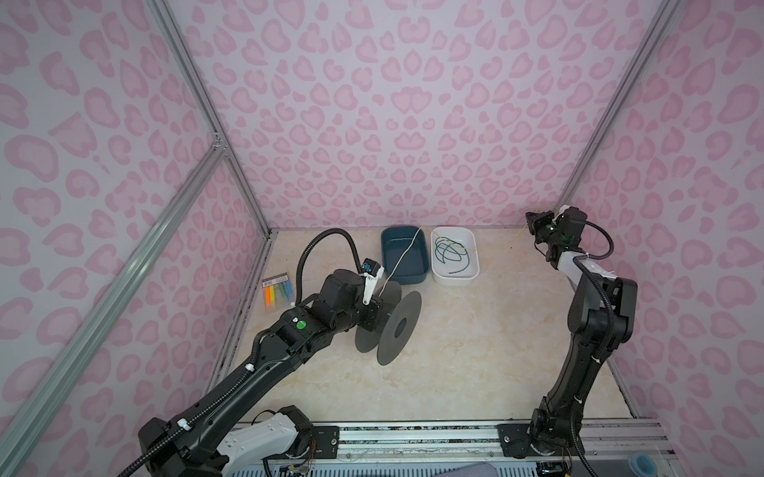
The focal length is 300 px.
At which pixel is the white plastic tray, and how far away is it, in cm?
(455, 258), 112.0 cm
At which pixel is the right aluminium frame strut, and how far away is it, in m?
(574, 184), 1.078 m
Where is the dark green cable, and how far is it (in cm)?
(466, 251), 115.0 cm
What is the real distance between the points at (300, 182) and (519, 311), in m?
0.895
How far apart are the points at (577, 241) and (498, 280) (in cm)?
32.5
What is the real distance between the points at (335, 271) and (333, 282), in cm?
2.9
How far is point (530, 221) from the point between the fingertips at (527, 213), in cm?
10.0
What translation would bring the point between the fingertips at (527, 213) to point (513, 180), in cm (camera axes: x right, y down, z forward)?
-0.6, -13.4, 9.9
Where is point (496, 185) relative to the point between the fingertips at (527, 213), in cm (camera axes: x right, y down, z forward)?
-6.5, -11.9, 11.4
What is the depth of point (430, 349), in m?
0.910
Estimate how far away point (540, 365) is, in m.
0.878
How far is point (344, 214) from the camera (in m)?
1.217
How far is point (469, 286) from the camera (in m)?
1.050
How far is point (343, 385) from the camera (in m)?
0.844
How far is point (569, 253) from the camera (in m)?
0.746
